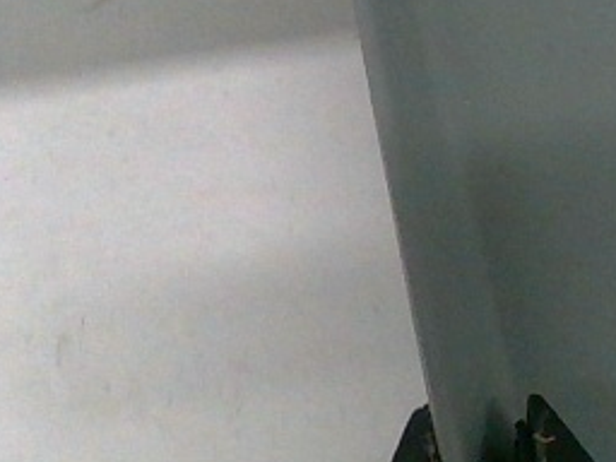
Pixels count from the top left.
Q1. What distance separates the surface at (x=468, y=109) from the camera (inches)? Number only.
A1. 5.0

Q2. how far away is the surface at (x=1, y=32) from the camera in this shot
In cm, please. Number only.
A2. 30.4

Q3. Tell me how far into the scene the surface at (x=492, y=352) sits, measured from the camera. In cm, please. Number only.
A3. 10.9

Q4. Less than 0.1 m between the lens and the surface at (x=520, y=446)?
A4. Yep.

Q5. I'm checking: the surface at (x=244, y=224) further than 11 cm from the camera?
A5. Yep.

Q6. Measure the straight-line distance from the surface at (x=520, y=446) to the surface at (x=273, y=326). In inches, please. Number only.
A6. 5.8

